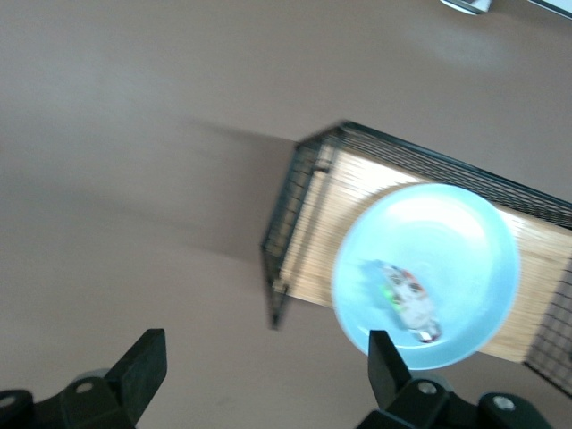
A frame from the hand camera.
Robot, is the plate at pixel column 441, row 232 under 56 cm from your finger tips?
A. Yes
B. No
A.
